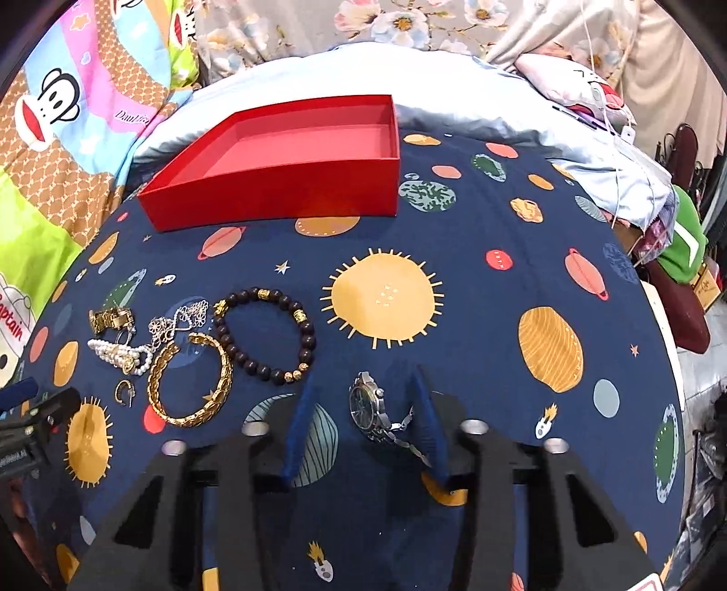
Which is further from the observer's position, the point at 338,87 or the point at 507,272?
the point at 338,87

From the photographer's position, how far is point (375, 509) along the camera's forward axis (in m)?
0.100

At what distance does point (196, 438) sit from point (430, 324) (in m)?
0.144

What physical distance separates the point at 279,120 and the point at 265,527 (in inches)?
18.06

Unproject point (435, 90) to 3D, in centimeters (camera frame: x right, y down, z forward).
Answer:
(13.2, -40.8, 40.6)

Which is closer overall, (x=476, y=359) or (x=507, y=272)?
(x=476, y=359)

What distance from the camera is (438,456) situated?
0.228 ft

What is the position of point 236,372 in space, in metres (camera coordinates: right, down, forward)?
(-0.071, 0.036, 0.141)

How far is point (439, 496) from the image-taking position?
102 millimetres

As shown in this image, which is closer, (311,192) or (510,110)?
(311,192)

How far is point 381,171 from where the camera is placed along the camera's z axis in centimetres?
17.9

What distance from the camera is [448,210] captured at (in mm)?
216

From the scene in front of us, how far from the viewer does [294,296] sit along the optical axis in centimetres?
16.8

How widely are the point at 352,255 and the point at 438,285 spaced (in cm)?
6.0

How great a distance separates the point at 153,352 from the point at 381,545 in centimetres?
17.4

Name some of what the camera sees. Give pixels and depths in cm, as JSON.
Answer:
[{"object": "bed cover", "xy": [477, 318], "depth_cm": 15.5}, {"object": "silver watch", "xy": [370, 409], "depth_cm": 11.4}, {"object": "red box", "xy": [282, 181], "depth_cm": 18.6}]

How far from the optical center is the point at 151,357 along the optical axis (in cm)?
14.5

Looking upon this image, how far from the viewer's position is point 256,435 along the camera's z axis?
7.2 cm
